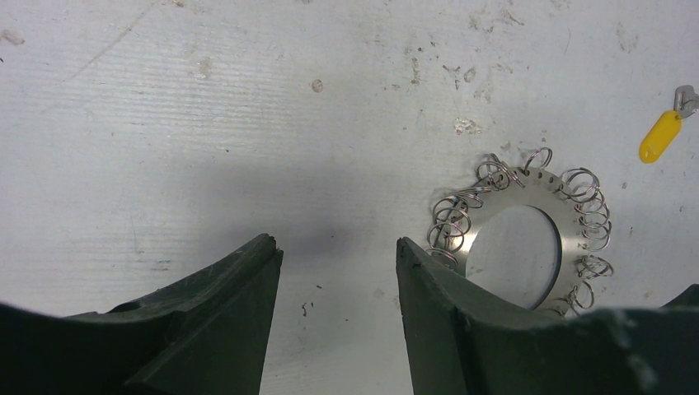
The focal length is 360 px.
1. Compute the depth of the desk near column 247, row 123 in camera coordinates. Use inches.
About 7.4 in from the camera.
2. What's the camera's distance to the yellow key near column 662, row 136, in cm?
28.6 cm or so.
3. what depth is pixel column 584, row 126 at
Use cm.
26.1 cm from the camera.
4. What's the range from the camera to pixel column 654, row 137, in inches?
Roughly 11.2 in from the viewpoint.
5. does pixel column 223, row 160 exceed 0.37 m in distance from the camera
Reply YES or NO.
NO.
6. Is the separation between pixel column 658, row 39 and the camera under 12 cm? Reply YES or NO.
NO.
